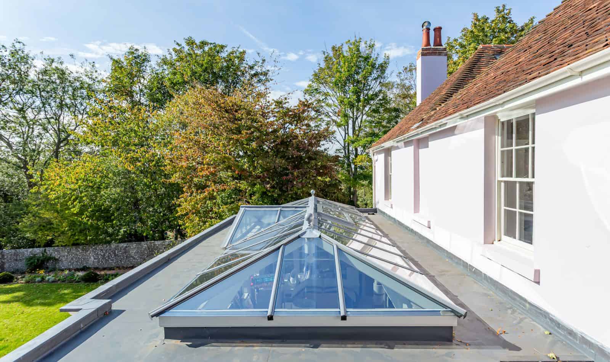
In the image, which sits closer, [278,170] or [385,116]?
[278,170]

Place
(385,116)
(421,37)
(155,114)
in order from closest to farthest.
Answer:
(421,37) < (155,114) < (385,116)

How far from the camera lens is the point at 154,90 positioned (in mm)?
24688

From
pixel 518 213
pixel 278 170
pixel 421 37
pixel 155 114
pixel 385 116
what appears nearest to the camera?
pixel 518 213

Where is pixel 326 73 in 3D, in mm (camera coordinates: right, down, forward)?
(1697, -8454, 24688)

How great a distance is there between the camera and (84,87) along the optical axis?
23109 mm

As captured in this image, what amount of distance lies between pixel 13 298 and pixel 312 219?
15.8 m

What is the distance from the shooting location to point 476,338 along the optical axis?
3311mm

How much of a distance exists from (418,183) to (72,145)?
988 inches

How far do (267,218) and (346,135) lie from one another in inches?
703

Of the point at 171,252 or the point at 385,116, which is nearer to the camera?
the point at 171,252

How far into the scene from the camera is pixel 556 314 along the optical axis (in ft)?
10.8

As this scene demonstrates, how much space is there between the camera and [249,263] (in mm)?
3648

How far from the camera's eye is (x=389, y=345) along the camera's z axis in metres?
3.22

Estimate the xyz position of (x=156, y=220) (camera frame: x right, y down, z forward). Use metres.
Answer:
(-8.85, 2.35, 18.62)

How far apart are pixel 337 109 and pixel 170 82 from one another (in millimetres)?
13324

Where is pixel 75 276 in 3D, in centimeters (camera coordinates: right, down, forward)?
(-1157, 480, 1580)

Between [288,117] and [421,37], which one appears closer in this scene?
[421,37]

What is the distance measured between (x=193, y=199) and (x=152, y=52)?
53.2 ft

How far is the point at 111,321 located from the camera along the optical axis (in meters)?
3.93

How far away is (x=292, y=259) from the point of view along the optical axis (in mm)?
3703

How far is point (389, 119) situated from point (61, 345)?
2269cm

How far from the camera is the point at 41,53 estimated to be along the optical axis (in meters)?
21.6
